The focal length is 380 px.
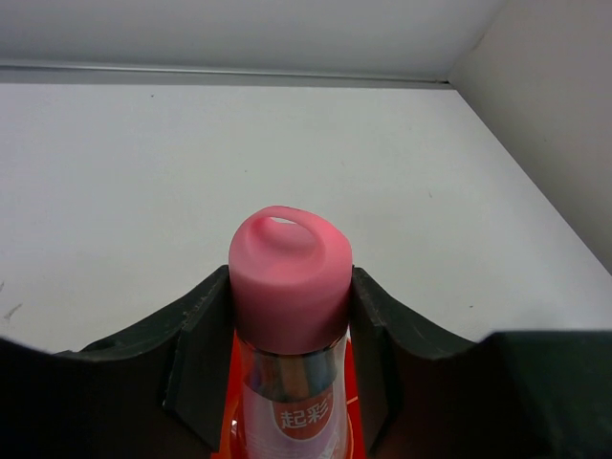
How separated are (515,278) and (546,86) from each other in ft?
1.369

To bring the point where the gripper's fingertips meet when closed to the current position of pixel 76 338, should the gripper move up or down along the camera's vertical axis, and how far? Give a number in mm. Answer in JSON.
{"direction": "down", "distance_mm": 57}

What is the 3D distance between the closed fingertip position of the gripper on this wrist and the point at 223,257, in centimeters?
20.4

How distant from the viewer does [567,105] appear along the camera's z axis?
665 millimetres

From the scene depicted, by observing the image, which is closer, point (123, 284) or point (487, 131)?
point (123, 284)

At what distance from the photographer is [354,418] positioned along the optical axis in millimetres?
249

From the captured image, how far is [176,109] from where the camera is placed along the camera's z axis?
41.7cm

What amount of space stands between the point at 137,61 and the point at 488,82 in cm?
66.7

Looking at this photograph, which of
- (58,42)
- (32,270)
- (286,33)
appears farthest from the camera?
(286,33)

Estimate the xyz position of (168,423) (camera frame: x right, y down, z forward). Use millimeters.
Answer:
(-28, 38, 73)

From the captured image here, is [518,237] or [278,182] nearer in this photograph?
[278,182]

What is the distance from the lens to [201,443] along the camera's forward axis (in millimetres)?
94

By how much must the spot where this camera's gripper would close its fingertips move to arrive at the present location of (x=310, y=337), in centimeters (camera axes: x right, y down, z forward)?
(0.7, 1.6, -2.7)

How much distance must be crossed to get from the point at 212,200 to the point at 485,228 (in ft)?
1.240

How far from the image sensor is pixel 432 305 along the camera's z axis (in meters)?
0.408

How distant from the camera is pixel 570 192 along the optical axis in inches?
26.98

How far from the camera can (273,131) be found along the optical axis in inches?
18.14

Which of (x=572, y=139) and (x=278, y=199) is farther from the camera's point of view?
(x=572, y=139)

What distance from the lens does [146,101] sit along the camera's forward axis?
0.406m

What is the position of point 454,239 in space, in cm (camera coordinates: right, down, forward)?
(18.8, 1.2, 48.5)

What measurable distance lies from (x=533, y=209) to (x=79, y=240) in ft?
2.069

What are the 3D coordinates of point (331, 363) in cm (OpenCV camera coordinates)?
(0.8, 4.9, 13.6)

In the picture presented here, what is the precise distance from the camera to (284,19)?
51.8cm

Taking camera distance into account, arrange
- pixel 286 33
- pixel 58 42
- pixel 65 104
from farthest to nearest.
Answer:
pixel 286 33 > pixel 58 42 > pixel 65 104

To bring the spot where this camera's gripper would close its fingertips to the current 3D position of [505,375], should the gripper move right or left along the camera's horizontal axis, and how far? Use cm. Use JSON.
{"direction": "right", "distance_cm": 2.7}

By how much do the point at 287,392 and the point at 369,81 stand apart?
24.59 inches

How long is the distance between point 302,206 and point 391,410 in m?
0.346
